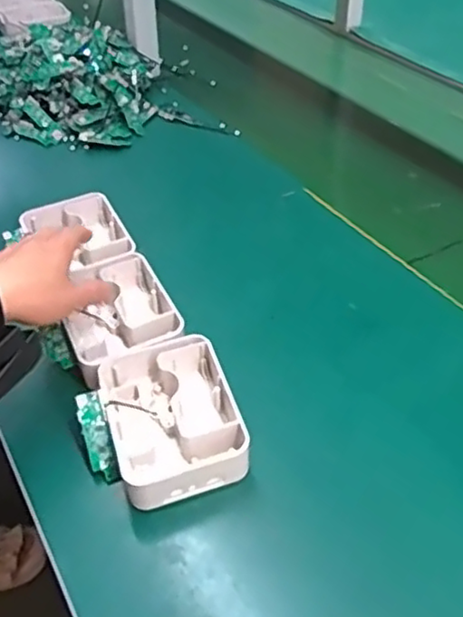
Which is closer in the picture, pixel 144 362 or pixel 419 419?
pixel 144 362

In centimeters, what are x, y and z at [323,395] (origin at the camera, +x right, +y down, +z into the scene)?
(10.0, 9.4, 70.6)

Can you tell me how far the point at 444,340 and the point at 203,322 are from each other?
1.018ft

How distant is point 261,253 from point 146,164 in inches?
8.77

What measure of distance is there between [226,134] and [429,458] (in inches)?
20.48

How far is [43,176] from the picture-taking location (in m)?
0.912

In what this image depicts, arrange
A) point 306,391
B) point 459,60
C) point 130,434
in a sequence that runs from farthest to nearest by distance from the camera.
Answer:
point 459,60, point 306,391, point 130,434

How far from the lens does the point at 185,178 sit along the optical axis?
0.885 meters

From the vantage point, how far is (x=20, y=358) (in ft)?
1.618

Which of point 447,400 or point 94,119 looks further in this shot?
point 94,119

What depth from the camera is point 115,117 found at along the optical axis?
0.924m

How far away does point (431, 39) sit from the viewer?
117.9 centimetres

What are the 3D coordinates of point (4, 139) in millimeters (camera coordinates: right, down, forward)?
(-332, -246, 927)

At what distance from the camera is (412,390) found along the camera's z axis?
657 millimetres

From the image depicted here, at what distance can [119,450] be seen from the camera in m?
0.530

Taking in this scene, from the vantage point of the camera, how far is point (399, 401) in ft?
2.166

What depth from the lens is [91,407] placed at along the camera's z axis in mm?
528

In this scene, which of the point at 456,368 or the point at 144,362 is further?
the point at 456,368

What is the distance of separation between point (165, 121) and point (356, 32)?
0.499 meters

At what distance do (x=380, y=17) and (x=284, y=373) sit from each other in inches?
32.83

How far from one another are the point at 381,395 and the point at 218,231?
0.318m

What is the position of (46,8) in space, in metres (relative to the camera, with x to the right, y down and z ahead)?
(-0.362, -0.587, 1.226)

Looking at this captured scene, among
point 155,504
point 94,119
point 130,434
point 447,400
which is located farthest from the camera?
point 94,119
